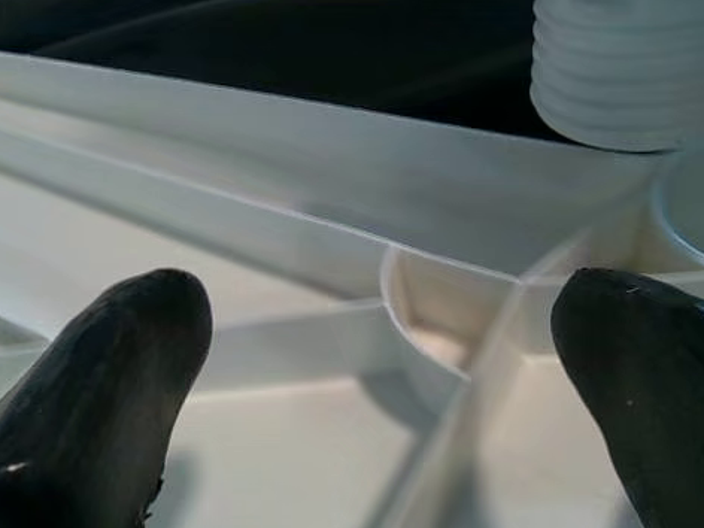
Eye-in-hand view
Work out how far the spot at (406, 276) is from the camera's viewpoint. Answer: 0.172 m.
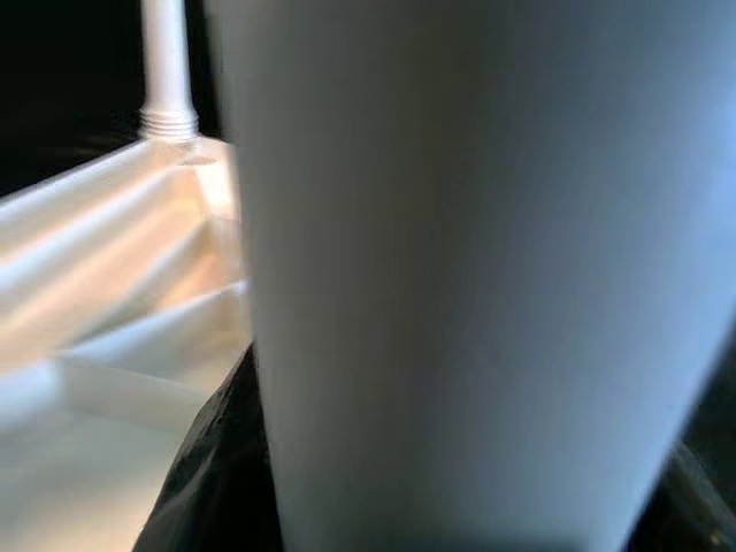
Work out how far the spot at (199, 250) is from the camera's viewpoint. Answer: 0.311 m.
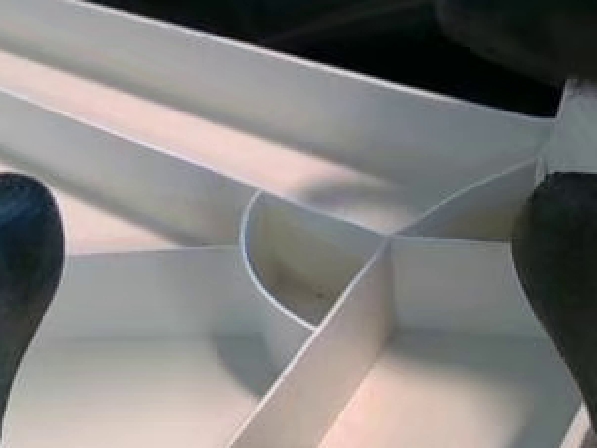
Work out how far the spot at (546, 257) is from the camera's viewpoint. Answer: 0.097 m.
